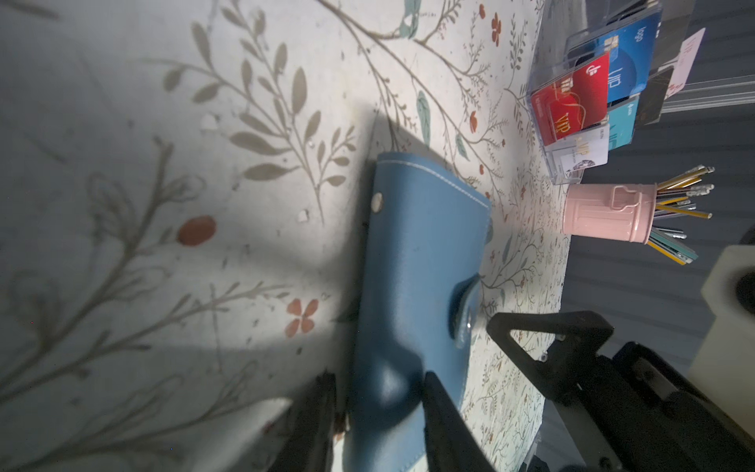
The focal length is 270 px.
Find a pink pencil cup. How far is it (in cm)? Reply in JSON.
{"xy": [601, 212], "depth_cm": 44.6}
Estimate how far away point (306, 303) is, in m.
0.085
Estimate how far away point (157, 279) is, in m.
0.056
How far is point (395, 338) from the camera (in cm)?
8.6
